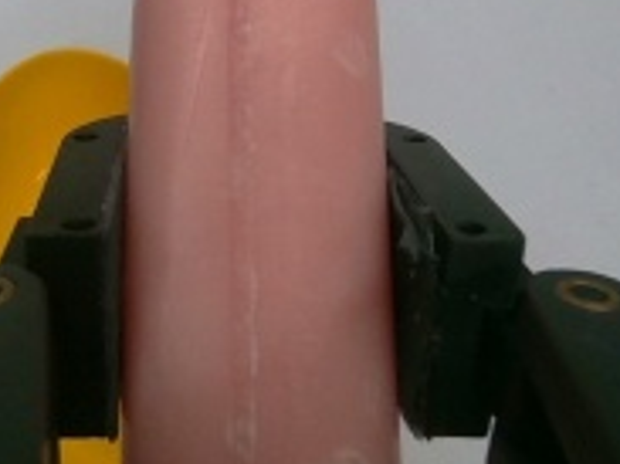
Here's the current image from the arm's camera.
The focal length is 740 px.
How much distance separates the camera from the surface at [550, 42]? Approximately 9.9 inches.
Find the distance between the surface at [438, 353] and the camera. I'd estimate 3.2 inches.
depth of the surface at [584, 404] The camera is 2.6 inches from the surface at [584, 404].
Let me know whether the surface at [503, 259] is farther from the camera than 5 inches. No.
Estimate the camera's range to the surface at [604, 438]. The surface at [604, 438] sits about 2.4 inches away.
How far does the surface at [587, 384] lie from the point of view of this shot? That's 2.6 inches.
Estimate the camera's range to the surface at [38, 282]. I'd estimate 2.9 inches.
